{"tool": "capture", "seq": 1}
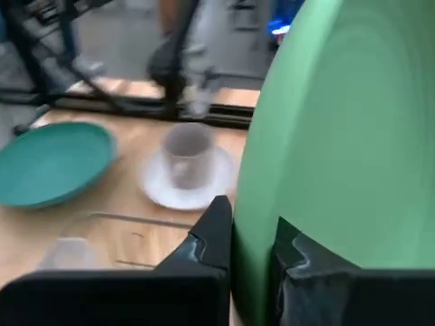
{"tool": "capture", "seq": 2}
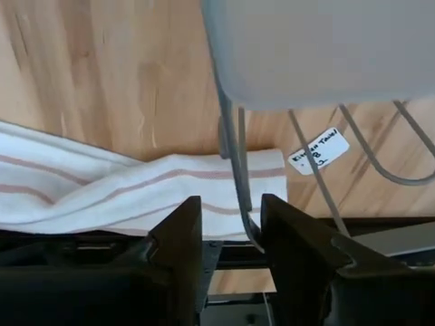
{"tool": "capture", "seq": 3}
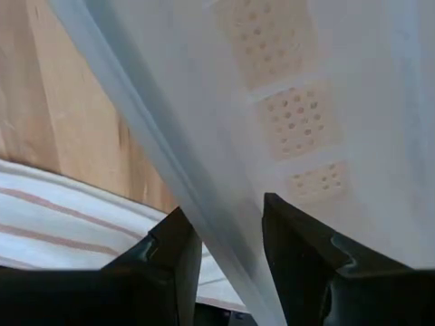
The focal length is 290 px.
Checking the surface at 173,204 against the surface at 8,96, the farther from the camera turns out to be the surface at 173,204.
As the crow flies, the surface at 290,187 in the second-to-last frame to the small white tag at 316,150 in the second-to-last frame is 2.0 inches.
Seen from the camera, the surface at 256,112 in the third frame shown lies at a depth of 9.3 inches.
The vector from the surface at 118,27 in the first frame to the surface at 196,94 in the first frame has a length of 116.3 inches.
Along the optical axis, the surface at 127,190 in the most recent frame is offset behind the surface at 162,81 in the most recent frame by 1.5 inches.
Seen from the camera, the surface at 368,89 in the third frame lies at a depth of 8.8 inches.
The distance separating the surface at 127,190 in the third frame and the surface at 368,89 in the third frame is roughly 8.4 inches.
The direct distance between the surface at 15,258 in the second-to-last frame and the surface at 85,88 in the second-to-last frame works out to 8.0 inches.
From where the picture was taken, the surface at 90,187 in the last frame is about 10.5 inches away.
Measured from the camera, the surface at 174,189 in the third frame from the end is 23.3 inches away.
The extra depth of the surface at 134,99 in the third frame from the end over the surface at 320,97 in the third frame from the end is 26.9 inches.
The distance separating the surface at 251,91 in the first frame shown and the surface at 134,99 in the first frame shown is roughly 13.2 inches.
